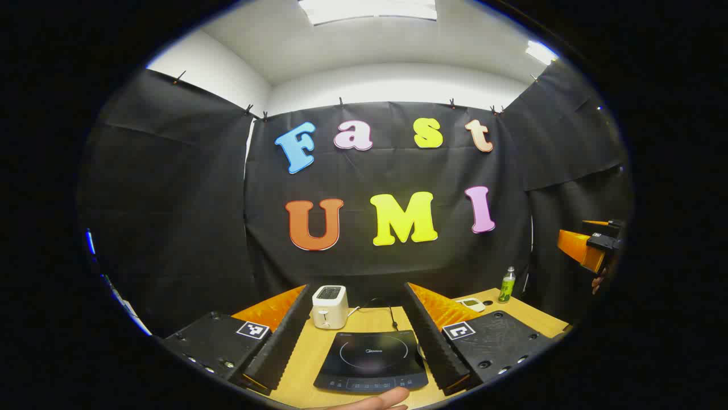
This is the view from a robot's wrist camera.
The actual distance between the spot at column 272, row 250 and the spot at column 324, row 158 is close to 0.66 metres.
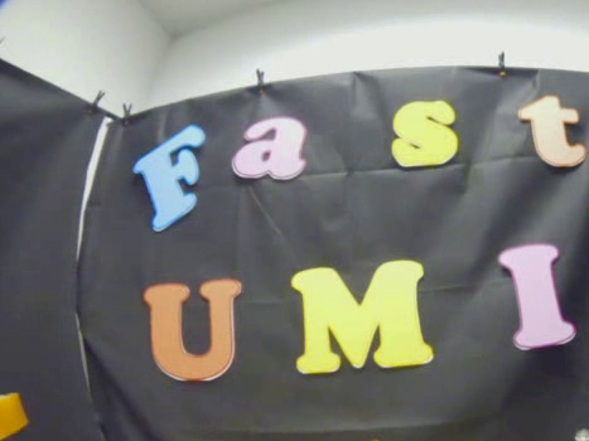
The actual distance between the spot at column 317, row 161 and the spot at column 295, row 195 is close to 0.14 metres.
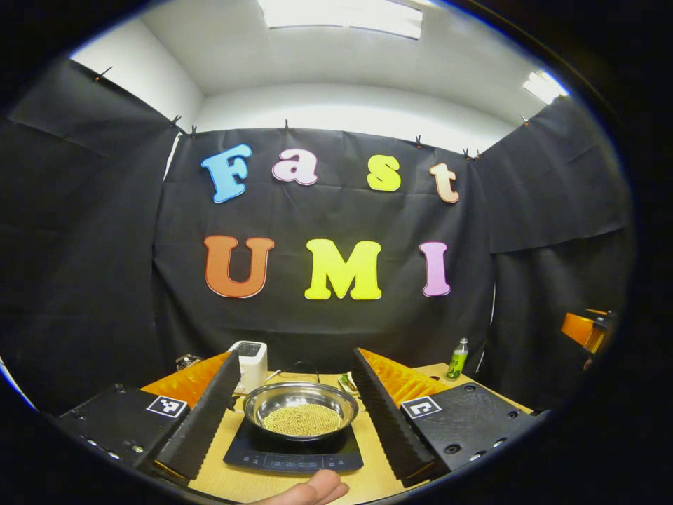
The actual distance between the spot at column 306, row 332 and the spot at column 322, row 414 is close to 0.52 metres.
